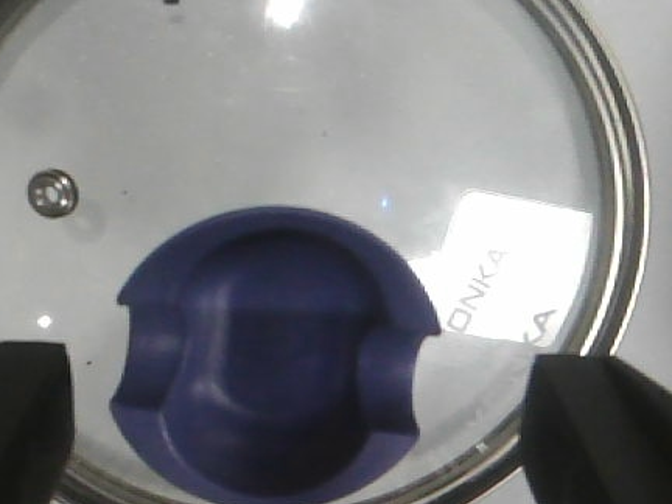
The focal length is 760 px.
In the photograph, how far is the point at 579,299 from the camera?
199 mm

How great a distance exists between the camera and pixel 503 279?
0.642 ft

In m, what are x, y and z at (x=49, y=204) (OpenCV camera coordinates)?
(-0.060, -0.010, 0.156)

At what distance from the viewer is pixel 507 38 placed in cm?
17.4

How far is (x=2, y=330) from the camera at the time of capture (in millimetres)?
190

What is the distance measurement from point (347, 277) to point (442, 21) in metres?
0.070

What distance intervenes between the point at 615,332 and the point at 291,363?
0.308 feet

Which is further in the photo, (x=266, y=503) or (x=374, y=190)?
(x=374, y=190)

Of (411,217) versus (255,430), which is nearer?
(255,430)

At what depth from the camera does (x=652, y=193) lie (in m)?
0.190

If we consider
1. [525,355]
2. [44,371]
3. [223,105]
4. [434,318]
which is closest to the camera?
[44,371]

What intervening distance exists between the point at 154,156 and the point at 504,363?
4.13 inches

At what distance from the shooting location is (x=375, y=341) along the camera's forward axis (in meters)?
0.140

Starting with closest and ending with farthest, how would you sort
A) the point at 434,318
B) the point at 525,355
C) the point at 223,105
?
1. the point at 434,318
2. the point at 223,105
3. the point at 525,355

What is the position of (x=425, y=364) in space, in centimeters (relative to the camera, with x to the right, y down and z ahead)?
(2.3, 3.0, 20.4)

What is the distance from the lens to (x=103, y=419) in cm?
20.2

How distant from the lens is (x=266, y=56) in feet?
0.561

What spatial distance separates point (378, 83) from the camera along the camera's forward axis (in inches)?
6.90

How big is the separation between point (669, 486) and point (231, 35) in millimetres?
127

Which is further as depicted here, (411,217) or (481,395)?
(481,395)

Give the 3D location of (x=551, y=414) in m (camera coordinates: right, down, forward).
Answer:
(0.028, 0.021, 0.101)

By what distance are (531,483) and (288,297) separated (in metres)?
0.053
